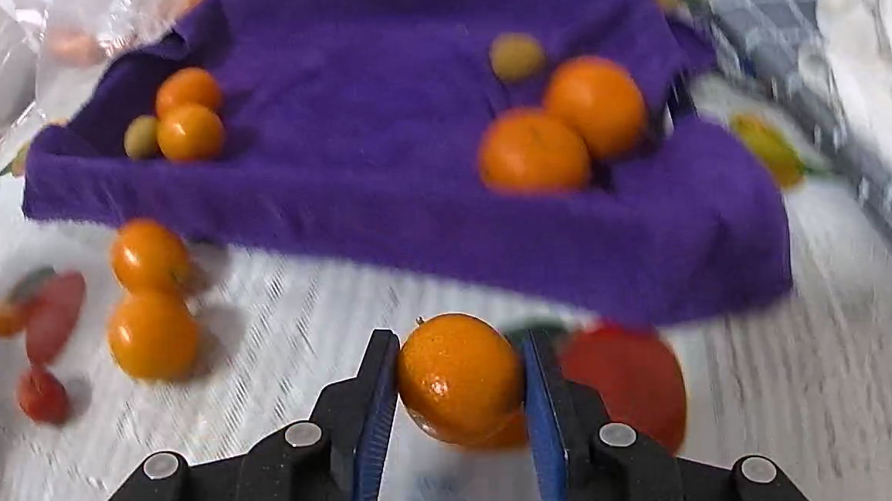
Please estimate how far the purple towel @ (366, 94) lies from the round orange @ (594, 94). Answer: 12.6 cm.
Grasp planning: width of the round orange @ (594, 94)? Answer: 4.4 cm.
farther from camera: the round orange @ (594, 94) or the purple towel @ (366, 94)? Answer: The purple towel.
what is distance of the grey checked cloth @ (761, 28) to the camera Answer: 23.6 cm.
